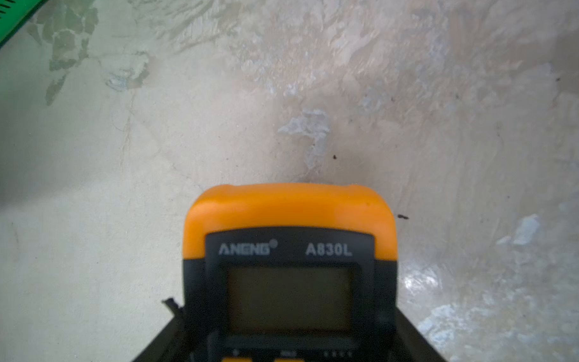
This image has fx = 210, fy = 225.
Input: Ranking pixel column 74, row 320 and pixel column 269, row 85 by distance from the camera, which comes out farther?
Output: pixel column 74, row 320
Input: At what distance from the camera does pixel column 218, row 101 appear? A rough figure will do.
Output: around 15 centimeters
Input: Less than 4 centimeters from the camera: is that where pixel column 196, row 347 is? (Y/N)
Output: N
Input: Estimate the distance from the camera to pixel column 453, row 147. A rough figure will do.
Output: around 12 centimeters
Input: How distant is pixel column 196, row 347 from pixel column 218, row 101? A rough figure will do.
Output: around 13 centimeters
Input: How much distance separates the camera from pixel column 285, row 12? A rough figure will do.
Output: around 14 centimeters
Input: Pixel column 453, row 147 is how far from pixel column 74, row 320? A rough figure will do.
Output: around 33 centimeters
